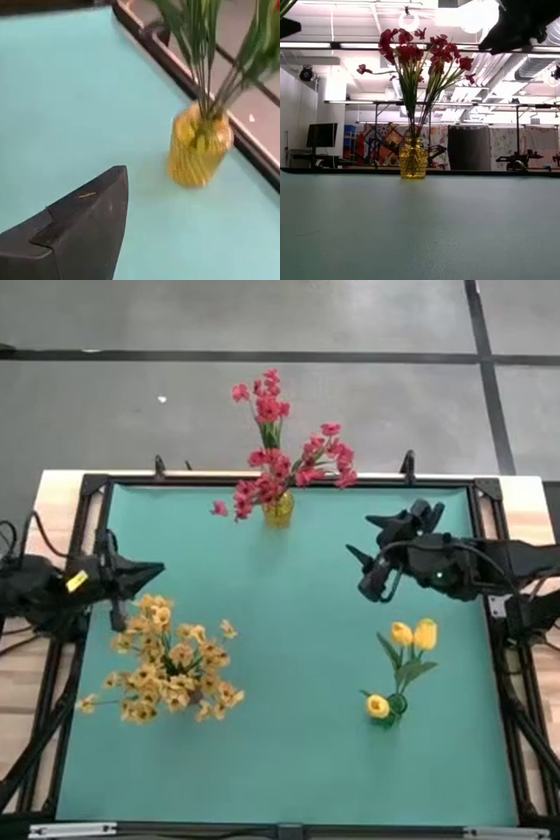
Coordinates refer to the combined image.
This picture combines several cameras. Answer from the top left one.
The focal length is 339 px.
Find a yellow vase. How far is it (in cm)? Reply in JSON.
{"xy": [198, 146], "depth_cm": 37.6}
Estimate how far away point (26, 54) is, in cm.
52.6
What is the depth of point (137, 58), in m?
0.592
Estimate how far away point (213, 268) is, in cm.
35.6
